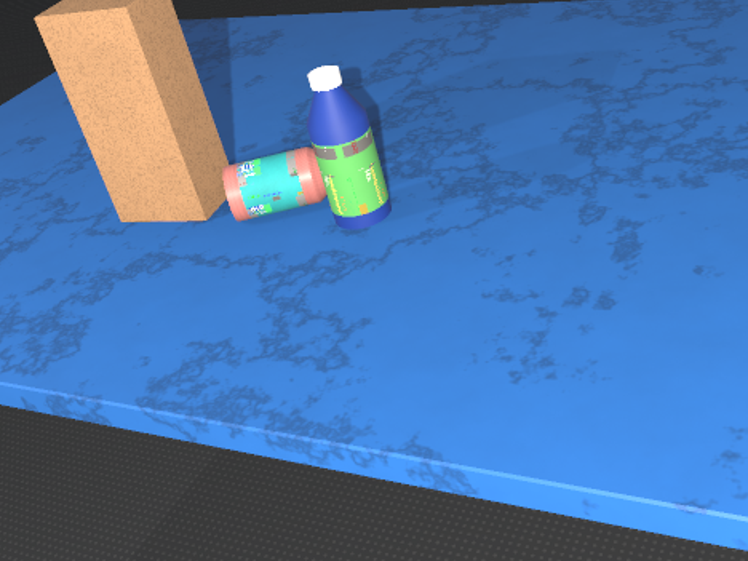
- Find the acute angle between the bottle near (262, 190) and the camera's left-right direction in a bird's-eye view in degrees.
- about 4°
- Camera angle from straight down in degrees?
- about 58°
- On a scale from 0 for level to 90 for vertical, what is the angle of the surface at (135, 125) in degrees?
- about 90°
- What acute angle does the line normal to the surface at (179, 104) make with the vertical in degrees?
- about 90°
